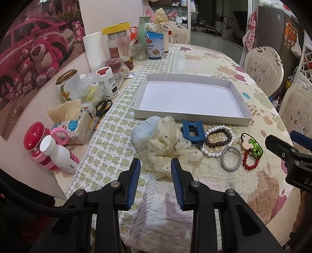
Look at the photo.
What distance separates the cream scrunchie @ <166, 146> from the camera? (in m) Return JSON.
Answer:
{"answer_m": 0.219}
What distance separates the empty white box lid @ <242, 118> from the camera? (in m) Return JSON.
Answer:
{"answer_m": 0.258}
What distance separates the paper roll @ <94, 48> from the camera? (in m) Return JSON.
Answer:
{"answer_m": 0.359}
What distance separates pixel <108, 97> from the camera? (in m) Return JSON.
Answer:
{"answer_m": 0.382}
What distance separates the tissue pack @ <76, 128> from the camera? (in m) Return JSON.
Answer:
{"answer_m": 0.259}
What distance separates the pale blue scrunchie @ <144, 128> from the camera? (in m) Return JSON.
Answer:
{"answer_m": 0.250}
